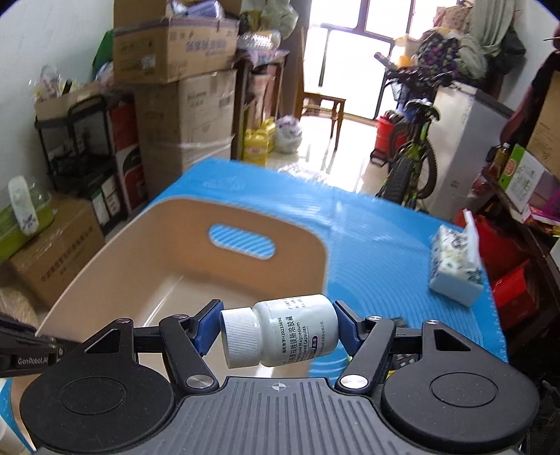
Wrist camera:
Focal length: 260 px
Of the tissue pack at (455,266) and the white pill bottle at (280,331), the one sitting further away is the tissue pack.
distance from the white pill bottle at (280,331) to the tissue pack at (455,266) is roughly 36.0cm
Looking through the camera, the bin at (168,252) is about 31.2cm away.
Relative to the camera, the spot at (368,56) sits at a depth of 224.1cm.
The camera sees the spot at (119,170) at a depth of 93.6cm.
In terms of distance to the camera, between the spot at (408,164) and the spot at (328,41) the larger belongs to the spot at (328,41).
